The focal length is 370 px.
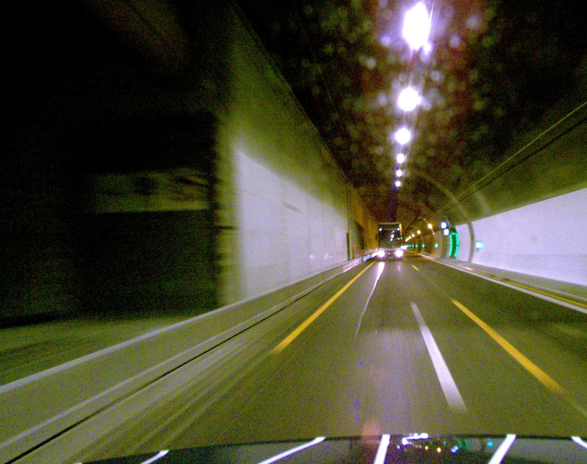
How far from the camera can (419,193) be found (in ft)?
112

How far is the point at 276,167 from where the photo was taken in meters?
13.3

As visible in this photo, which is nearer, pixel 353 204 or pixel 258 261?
pixel 258 261

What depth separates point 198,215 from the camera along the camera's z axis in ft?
39.5

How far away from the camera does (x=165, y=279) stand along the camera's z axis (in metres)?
10.4

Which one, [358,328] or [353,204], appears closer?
[358,328]

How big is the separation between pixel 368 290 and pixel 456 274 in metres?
7.22

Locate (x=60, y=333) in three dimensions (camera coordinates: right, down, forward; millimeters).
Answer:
(-5052, 2332, 9944)

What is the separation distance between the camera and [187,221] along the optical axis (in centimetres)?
1213

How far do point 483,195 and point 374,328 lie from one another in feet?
49.9

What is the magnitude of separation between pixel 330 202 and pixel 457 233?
14300 mm

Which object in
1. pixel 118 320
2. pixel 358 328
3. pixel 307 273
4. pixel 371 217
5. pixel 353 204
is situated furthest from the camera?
pixel 371 217

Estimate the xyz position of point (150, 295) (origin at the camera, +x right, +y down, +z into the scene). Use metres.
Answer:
(-3.41, 1.62, 10.48)

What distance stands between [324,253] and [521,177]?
1092cm

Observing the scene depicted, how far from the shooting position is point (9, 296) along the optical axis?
36.3 feet

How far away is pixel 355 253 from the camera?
36890 mm

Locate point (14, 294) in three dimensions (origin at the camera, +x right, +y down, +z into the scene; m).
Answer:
(-6.57, 1.58, 11.08)

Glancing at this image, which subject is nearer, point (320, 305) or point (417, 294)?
point (320, 305)

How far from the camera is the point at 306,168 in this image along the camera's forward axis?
17773 mm

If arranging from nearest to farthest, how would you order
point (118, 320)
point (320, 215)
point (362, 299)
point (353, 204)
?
1. point (118, 320)
2. point (362, 299)
3. point (320, 215)
4. point (353, 204)

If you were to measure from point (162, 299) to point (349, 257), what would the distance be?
22.6 metres

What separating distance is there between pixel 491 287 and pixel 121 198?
38.8 feet

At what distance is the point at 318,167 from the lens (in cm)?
2055
